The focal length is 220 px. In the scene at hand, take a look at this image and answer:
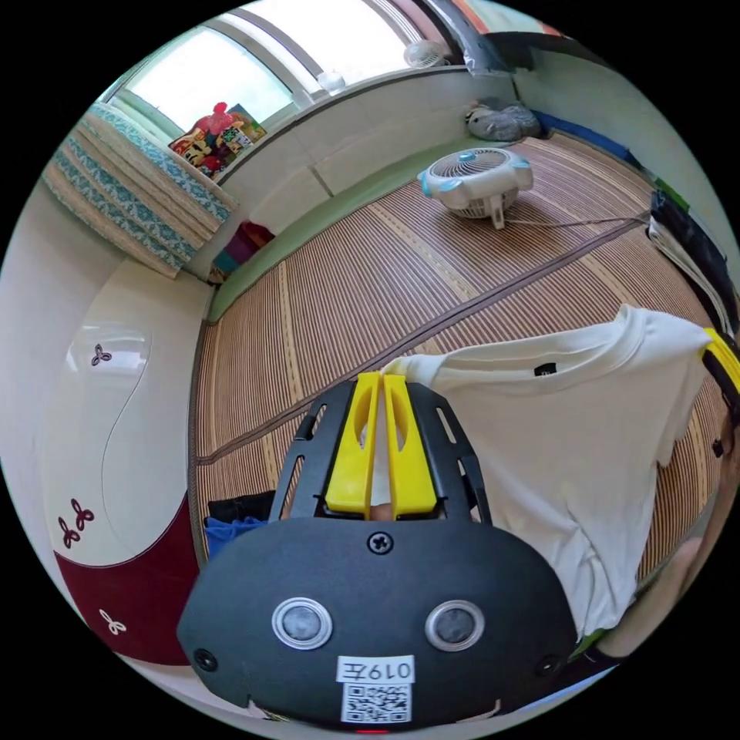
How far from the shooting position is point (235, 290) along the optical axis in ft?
3.637

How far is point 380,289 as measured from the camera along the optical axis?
0.608m

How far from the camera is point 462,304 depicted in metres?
0.476

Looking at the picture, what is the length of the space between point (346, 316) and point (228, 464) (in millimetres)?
673

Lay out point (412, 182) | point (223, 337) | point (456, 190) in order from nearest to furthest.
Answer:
point (456, 190) → point (412, 182) → point (223, 337)

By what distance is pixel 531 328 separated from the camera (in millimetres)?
384

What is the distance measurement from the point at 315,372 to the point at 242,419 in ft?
1.172

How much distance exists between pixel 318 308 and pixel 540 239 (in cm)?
73.3

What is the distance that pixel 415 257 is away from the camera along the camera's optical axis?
598 millimetres

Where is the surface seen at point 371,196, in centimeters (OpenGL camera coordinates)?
(-1.3, 91.0, -88.5)

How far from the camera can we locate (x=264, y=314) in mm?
843

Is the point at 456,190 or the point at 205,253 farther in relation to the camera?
the point at 205,253

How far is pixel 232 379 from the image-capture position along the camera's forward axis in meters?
0.793

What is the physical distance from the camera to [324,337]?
2.090ft

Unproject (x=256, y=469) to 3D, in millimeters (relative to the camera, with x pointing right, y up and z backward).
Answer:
(-371, -292, -585)

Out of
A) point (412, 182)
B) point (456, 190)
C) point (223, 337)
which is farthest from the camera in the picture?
point (223, 337)

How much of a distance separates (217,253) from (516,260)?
5.530 ft

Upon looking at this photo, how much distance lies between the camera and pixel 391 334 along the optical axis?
0.535 meters

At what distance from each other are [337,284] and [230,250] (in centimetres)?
109.0

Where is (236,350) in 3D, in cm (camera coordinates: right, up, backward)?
(-62.0, 11.5, -85.5)

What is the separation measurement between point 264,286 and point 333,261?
1.394ft

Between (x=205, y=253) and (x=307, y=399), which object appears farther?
(x=205, y=253)
